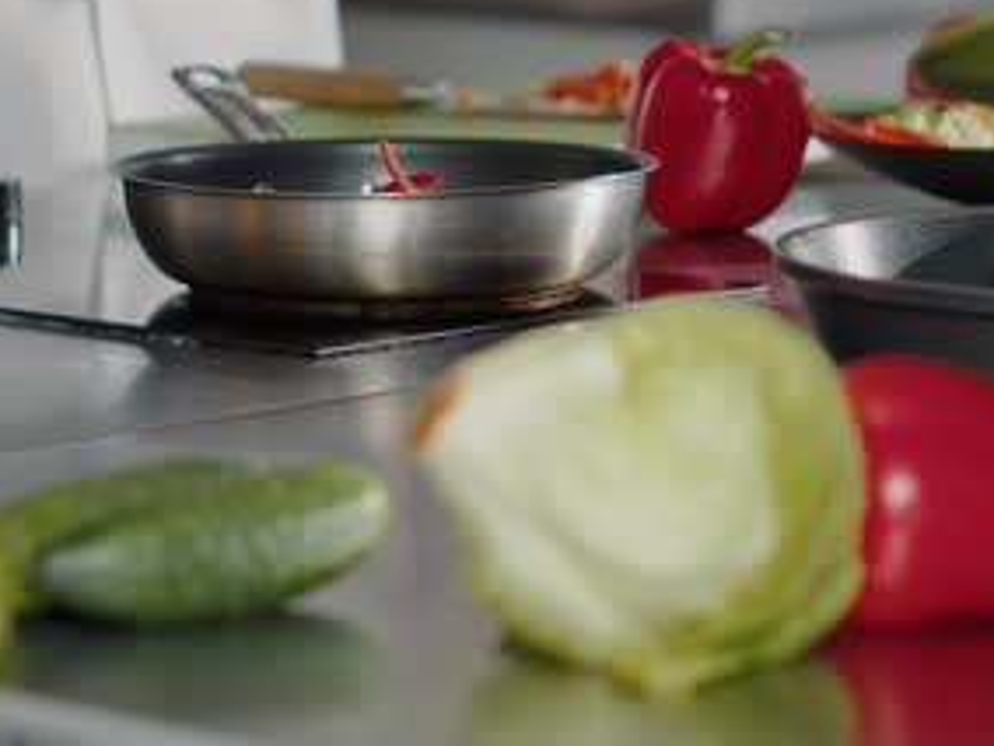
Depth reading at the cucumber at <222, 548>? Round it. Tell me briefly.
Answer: Roughly 1.5 meters.
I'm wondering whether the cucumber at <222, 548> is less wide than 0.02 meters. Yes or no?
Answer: No
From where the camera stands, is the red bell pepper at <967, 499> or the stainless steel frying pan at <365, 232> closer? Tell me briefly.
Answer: It looks like the red bell pepper is nearer.
